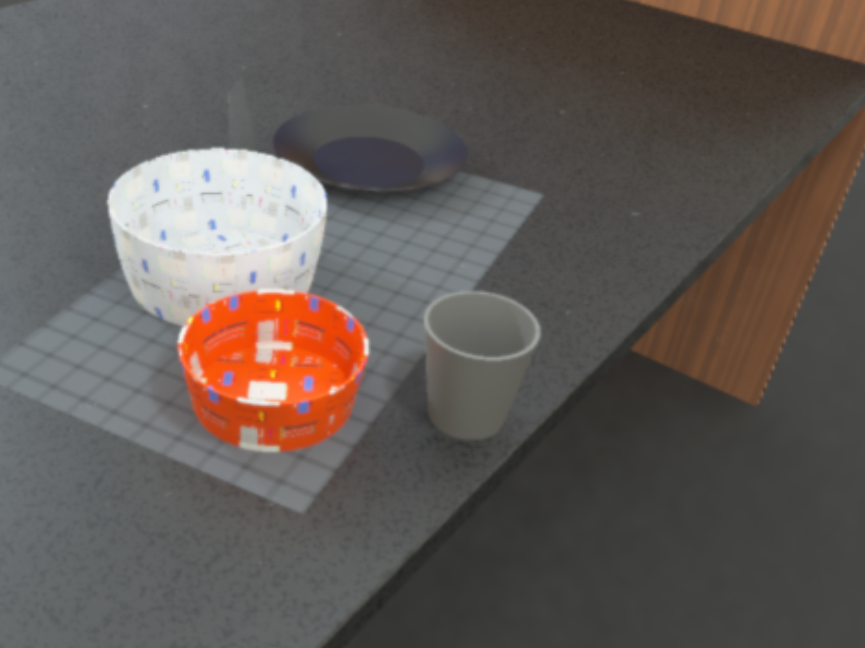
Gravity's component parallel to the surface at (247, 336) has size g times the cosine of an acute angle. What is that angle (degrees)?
10 deg.
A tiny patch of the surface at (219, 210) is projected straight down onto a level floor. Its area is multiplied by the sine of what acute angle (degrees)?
11 deg.
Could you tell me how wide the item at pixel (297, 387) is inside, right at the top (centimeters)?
14 cm.
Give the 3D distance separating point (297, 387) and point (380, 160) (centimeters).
41 cm.
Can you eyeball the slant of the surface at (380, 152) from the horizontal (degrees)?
0 deg.
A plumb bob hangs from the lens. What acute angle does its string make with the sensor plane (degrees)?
35 deg.
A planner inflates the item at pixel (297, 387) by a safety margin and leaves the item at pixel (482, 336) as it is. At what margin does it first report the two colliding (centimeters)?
4 cm.
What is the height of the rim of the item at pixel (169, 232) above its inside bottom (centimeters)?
8 cm.
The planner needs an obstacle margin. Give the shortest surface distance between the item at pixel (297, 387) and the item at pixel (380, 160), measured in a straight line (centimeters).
24 cm.
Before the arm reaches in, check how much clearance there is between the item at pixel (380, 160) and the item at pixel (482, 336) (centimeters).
28 cm.
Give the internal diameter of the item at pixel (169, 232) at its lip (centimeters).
18 cm.
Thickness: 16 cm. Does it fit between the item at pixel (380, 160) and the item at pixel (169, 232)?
No.
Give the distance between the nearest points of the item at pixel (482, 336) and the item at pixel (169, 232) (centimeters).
14 cm.
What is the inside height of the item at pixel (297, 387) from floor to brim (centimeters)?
5 cm.
